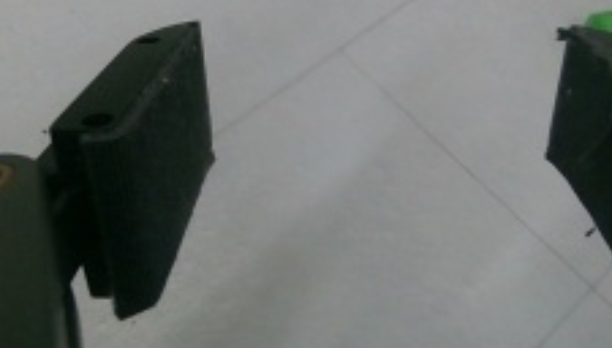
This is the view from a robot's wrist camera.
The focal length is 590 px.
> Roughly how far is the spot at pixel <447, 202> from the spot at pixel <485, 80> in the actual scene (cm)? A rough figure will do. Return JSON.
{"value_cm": 4}
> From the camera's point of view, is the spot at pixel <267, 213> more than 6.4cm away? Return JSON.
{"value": true}
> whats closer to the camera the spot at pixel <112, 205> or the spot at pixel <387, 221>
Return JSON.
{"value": "spot at pixel <112, 205>"}
